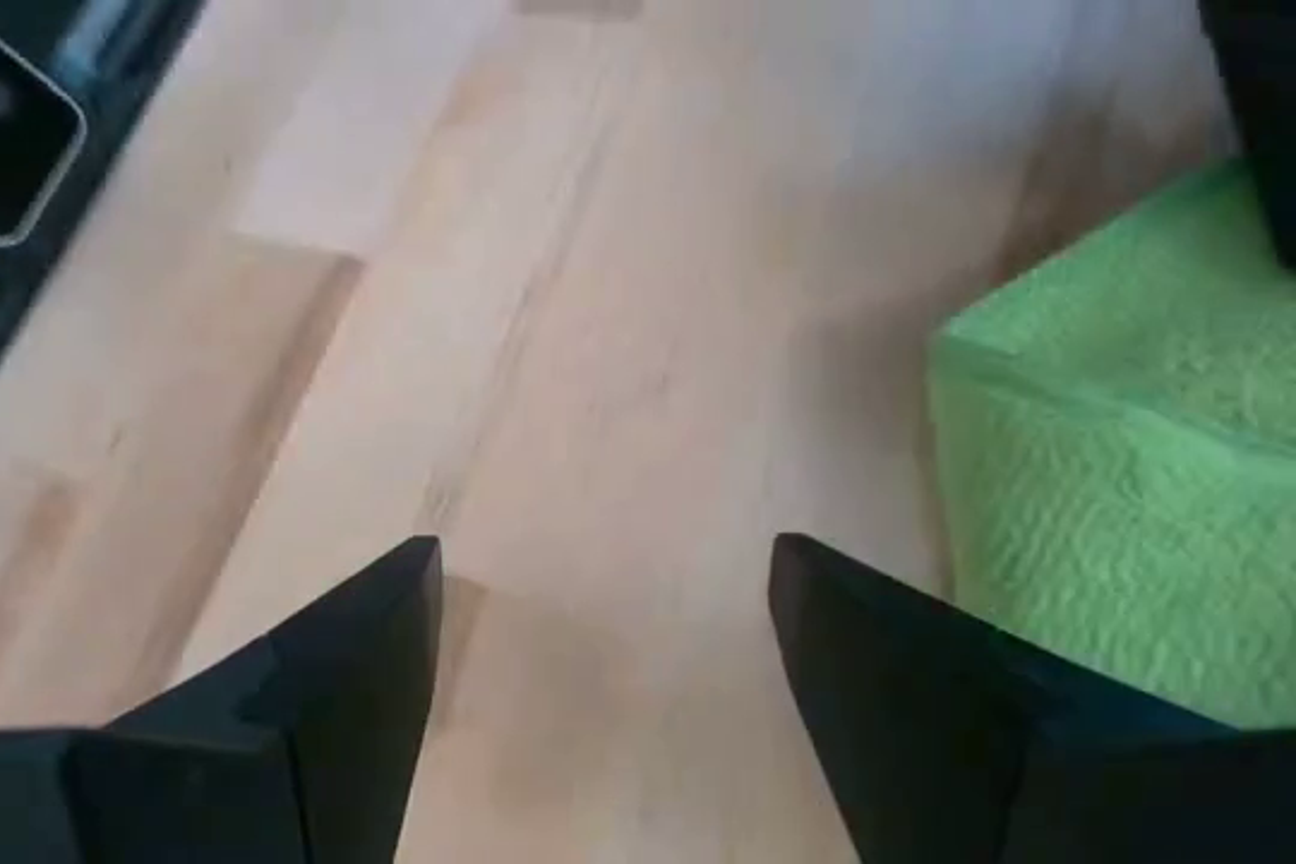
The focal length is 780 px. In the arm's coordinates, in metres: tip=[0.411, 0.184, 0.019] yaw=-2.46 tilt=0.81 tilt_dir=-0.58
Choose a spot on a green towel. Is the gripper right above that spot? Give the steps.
Green towel: pixel (1112, 387)
Going straight down, the gripper lands at: (648, 601)
Offset right in the picture: about 0.073 m
Offset up in the picture: about 0.026 m
Picture right, in the arm's axes = (cos(yaw), sin(yaw)) = (cos(-2.46), sin(-2.46)) = (-0.777, -0.630)
Picture up, in the arm's axes = (-sin(yaw), cos(yaw)) = (0.630, -0.777)
Move = offset right * picture right + offset up * picture up = 0.073 * (-0.777, -0.630) + 0.026 * (0.630, -0.777) = (-0.040, -0.066) m
New position = tip + move = (0.411, 0.184) + (-0.040, -0.066) = (0.371, 0.118) m
Distance to move = sqrt((-0.040)^2 + (-0.066)^2) = 0.077 m
Lined up (within 0.02 m)? 0.077 >= 0.02, so no
